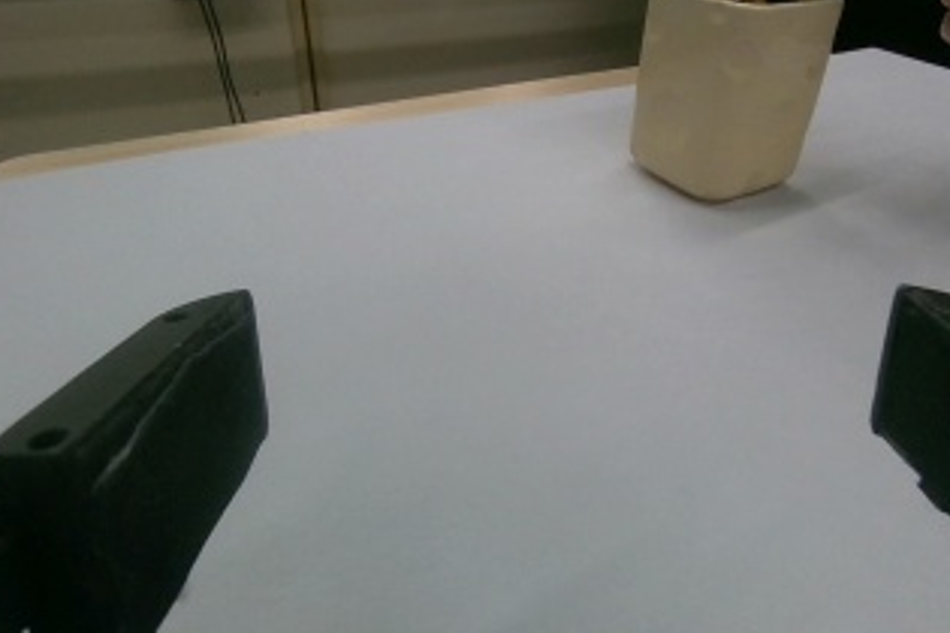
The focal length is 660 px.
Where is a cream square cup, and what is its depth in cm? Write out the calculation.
Location: (731, 67)
Edge pixels: (716, 201), (745, 5)
Size in the image = √((745 − 716)² + (201 − 5)²) = 198 px
Physical size ≈ 10.2 cm
Depth = focal length × physical size ÷ size in the image = 660 × 10.2 ÷ 198 = 34.0 cm
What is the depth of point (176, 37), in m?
1.298
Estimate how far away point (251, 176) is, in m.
0.379
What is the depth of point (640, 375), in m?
0.248
